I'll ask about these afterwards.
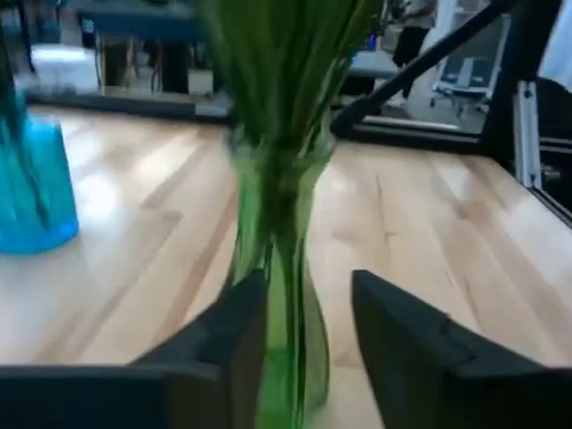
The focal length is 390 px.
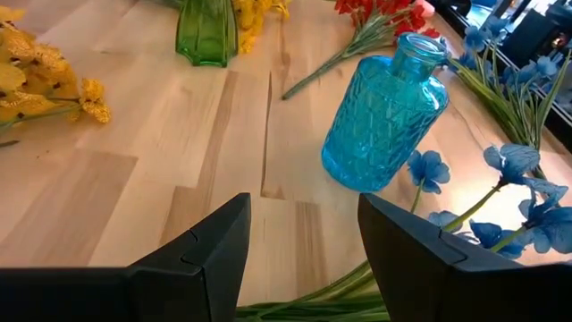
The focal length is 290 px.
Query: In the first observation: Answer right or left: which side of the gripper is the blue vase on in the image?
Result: left
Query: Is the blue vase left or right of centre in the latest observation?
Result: right
